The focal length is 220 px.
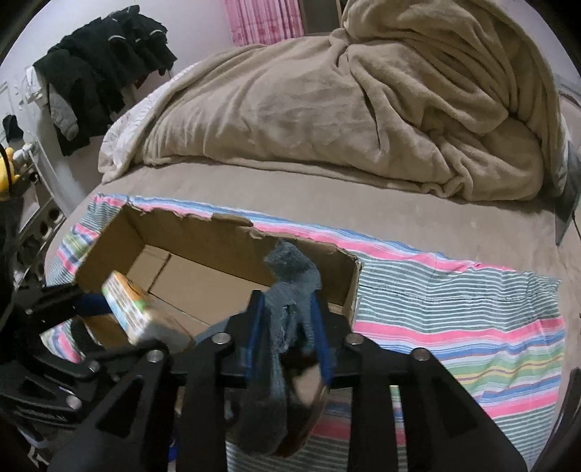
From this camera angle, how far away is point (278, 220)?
24.7cm

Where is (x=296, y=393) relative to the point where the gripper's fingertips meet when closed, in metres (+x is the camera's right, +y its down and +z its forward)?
(0.006, 0.077, 0.005)

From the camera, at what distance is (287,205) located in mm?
313

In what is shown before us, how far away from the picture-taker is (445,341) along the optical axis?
138mm

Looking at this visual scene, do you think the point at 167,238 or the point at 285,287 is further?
the point at 167,238

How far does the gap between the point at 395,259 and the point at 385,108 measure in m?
0.209

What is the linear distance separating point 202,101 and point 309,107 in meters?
0.244

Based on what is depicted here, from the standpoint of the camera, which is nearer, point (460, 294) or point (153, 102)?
point (460, 294)

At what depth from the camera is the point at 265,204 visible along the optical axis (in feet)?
1.050

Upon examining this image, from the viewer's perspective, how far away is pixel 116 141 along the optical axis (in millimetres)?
550

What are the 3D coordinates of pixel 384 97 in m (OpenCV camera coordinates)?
(0.135, -0.195, 0.246)

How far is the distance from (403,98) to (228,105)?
287 mm

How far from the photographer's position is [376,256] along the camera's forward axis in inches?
7.88

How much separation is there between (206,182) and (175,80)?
0.383 metres

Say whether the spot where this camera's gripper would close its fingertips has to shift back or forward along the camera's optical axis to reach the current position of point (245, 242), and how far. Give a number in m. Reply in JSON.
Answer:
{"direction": "forward", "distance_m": 0.033}

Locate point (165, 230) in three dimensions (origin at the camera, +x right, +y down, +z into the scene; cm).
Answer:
(-12.3, -0.8, 20.2)

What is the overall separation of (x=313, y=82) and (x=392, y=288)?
11.99 inches

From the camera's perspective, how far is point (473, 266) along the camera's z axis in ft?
0.562

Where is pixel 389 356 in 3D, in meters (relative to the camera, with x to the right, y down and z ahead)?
(0.037, 0.043, 0.067)

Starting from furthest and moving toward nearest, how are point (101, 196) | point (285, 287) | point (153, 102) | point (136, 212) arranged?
point (153, 102)
point (101, 196)
point (136, 212)
point (285, 287)

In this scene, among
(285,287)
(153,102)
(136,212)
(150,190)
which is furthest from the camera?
(153,102)

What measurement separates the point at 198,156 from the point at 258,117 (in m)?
0.210

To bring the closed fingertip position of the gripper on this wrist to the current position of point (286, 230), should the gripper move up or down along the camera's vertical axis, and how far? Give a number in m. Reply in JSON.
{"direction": "up", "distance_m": 0.044}

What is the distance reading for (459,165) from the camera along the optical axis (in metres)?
0.239

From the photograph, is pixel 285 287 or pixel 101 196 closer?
pixel 285 287

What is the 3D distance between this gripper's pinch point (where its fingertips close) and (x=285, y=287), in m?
0.013

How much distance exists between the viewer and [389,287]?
0.593ft
